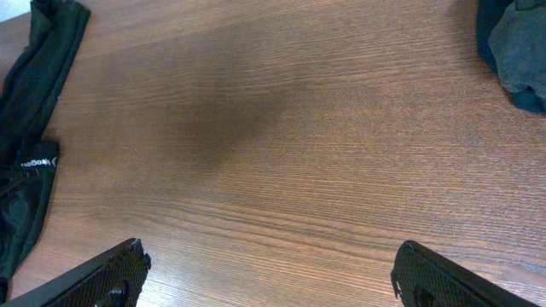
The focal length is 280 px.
TCP aim correction toward the black fabric at 525,101 (millimeters; count right and down as positive) ... [+203, -17]
TCP advance needed to reach the black fabric at 525,101 (millimeters) ... 146
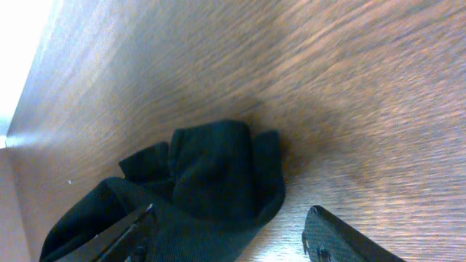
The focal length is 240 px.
TCP advance needed to reach the black garment at 209,181 (millimeters) ... 38
